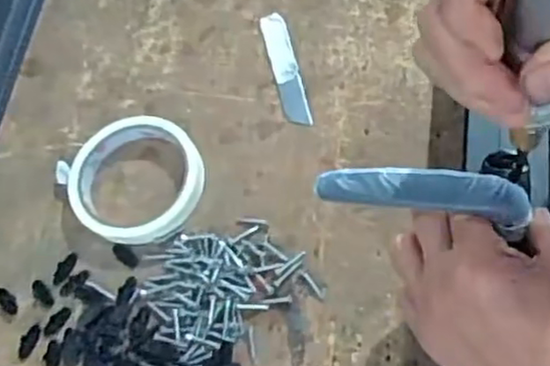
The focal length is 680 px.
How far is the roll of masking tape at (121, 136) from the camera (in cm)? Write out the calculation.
Edge pixels: (55, 179), (205, 179)
Physical span ~ 10.9 cm
Span in the image = 205 - 55 = 150 px
Distance from the camera = focal length * physical span / span in the image = 680 * 10.9 / 150 = 49.4 cm
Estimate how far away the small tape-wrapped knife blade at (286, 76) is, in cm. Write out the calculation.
Edge pixels: (270, 14), (300, 124)
Physical span ~ 9.1 cm
Span in the image = sqrt((300 - 270)**2 + (124 - 14)**2) = 114 px
Distance from the camera = focal length * physical span / span in the image = 680 * 9.1 / 114 = 54.3 cm
